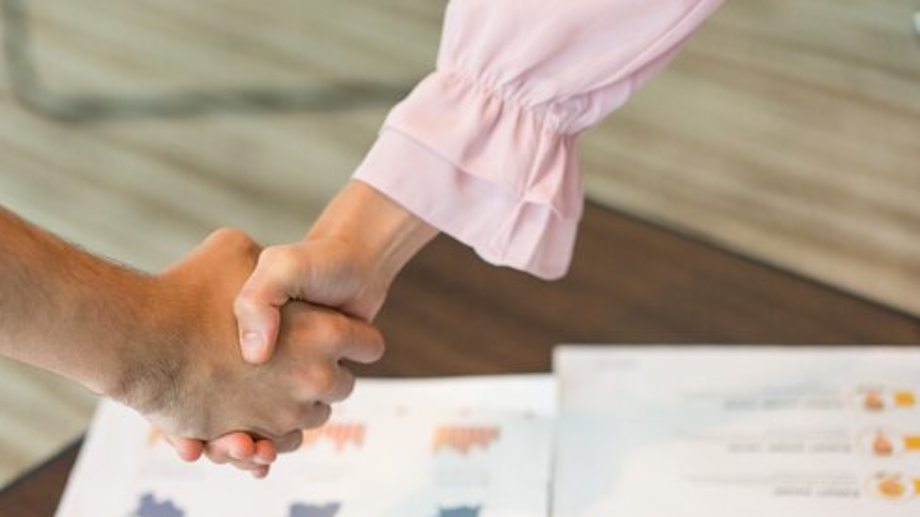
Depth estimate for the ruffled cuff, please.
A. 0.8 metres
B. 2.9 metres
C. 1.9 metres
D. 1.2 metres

D

